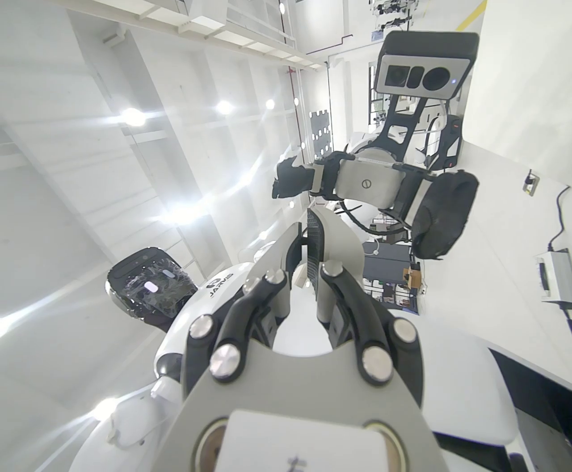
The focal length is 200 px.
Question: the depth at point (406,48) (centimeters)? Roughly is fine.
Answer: 16 cm

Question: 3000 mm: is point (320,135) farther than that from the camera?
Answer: Yes

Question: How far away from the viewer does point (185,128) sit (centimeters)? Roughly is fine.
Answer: 415 cm

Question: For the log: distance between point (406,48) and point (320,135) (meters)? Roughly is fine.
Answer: 7.43 m

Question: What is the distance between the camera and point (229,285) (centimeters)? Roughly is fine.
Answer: 44 cm

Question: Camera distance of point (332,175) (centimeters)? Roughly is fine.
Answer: 22 cm

